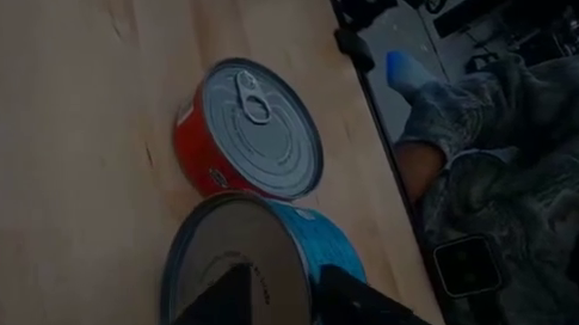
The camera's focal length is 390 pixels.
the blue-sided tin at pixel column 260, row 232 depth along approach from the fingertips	0.012 meters
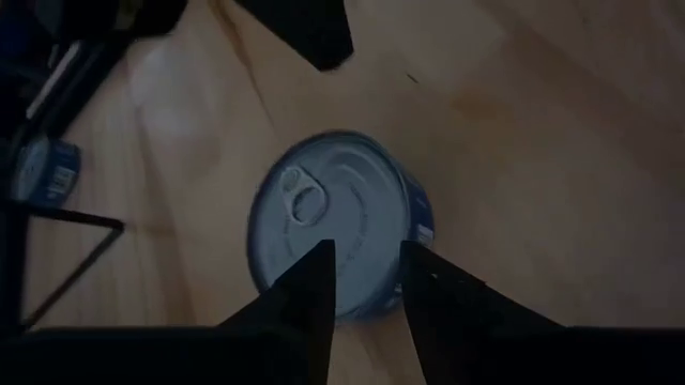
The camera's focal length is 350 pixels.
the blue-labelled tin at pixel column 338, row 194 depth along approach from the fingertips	0.042 meters
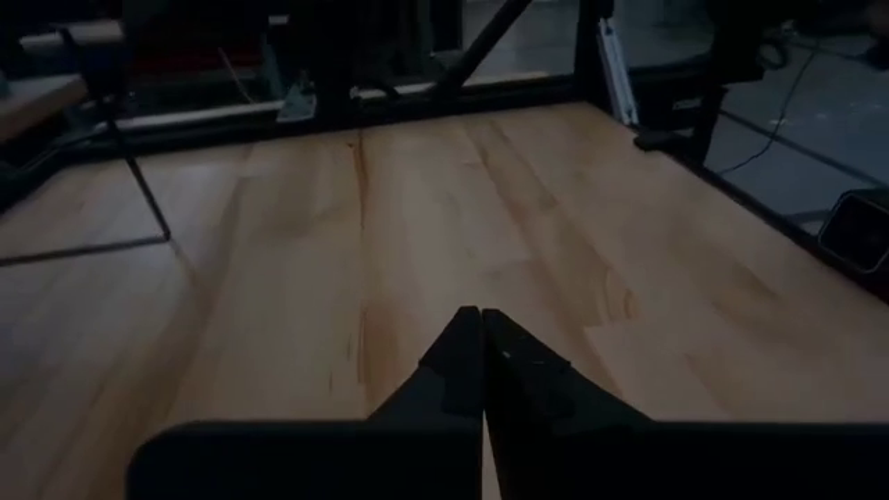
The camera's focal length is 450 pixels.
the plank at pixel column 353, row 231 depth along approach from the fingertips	0.288 meters
